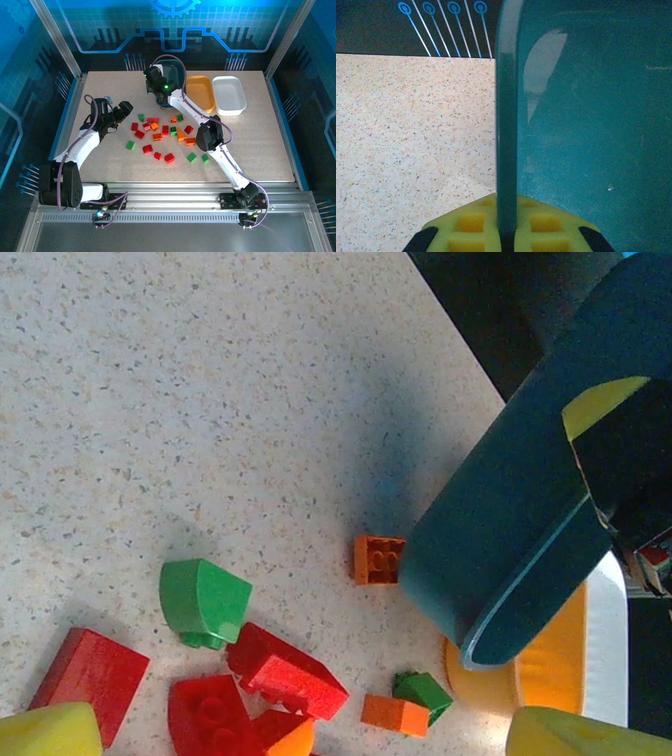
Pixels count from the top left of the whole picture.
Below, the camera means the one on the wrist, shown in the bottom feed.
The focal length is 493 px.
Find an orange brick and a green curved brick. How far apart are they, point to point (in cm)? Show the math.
Orange brick: at (377, 557), depth ≈ 32.3 cm
Green curved brick: at (204, 601), depth ≈ 21.1 cm
Difference in the image plane ≈ 9.5 cm
Depth difference = 32.3 - 21.1 = 11.2 cm
Total distance = √(difference in the image plane² + depth difference²) = √(9.5² + 11.2²) = 14.7 cm
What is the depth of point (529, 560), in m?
0.228
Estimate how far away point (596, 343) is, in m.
0.232
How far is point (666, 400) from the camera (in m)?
0.183
